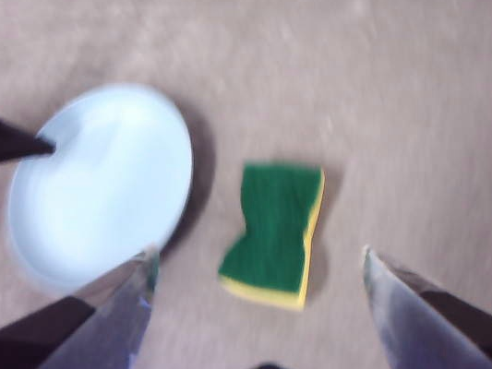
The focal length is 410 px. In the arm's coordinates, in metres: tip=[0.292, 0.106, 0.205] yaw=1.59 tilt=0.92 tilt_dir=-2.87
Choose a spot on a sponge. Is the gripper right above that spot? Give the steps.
Sponge: pixel (277, 230)
Where the gripper would land: (342, 341)
Offset right in the picture ≈ -0.037 m
Offset up in the picture ≈ 0.075 m
Picture right, in the arm's axes = (cos(yaw), sin(yaw)) = (cos(1.59), sin(1.59)) = (-0.019, 1.000)
Picture up, in the arm's axes = (-sin(yaw), cos(yaw)) = (-1.000, -0.019)
Move = offset right · picture right + offset up · picture up = -0.037 · (-0.019, 1.000) + 0.075 · (-1.000, -0.019) = (-0.074, -0.038) m
New position = tip + move = (0.292, 0.106) + (-0.074, -0.038) = (0.218, 0.068) m
Distance to move = √((-0.074)² + (-0.038)²) = 0.083 m
Lined up (within 0.02 m)? 0.083 ≥ 0.02, so no
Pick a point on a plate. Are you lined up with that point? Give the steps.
Plate: pixel (98, 189)
Where the gripper would land: (342, 341)
Offset right in the picture ≈ -0.232 m
Offset up in the picture ≈ 0.151 m
Picture right, in the arm's axes = (cos(yaw), sin(yaw)) = (cos(1.59), sin(1.59)) = (-0.019, 1.000)
Picture up, in the arm's axes = (-sin(yaw), cos(yaw)) = (-1.000, -0.019)
Move = offset right · picture right + offset up · picture up = -0.232 · (-0.019, 1.000) + 0.151 · (-1.000, -0.019) = (-0.147, -0.235) m
New position = tip + move = (0.292, 0.106) + (-0.147, -0.235) = (0.145, -0.129) m
Distance to move = √((-0.147)² + (-0.235)²) = 0.277 m
Lined up (within 0.02 m)? 0.277 ≥ 0.02, so no
